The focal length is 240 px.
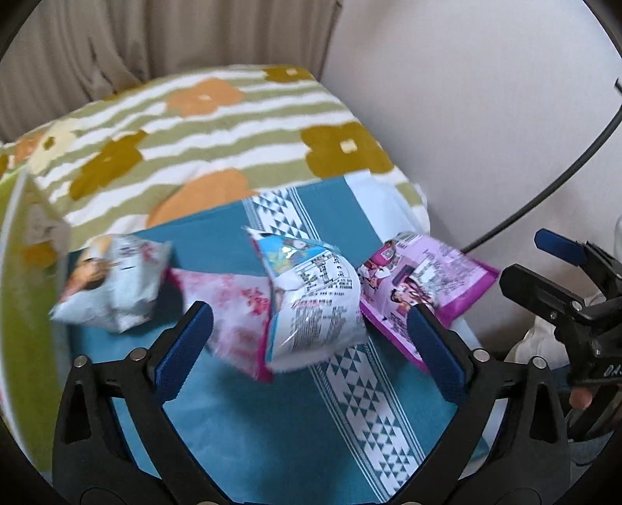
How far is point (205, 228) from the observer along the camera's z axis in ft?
0.850

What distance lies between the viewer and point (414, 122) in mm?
698

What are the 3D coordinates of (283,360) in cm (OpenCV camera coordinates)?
(-1.9, 8.5, 15.5)

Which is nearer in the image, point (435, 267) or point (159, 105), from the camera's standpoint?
point (435, 267)

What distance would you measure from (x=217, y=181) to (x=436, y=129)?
26.19 inches

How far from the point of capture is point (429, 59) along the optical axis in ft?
1.724

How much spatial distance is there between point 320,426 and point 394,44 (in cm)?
103.6

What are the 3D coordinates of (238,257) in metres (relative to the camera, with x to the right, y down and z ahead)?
(-0.074, 0.018, 0.238)

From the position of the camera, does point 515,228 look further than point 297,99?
No

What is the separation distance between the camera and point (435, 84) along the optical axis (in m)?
0.554

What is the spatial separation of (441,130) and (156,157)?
0.848m

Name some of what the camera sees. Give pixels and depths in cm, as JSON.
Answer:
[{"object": "purple bag", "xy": [423, 279], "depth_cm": 18.6}, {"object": "pink-white bag", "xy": [233, 310], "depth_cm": 18.7}, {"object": "blue-white bag", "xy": [315, 307], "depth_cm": 16.8}, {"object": "blue cloth", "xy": [280, 419], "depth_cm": 17.2}, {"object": "grey-white bag", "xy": [112, 279], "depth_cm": 14.6}]

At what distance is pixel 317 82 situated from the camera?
0.890 meters

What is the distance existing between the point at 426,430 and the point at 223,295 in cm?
26.1

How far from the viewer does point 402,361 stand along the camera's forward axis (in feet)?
0.729

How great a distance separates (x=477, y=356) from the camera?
66mm

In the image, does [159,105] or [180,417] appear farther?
[159,105]

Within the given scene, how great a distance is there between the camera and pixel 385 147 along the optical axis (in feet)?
2.843
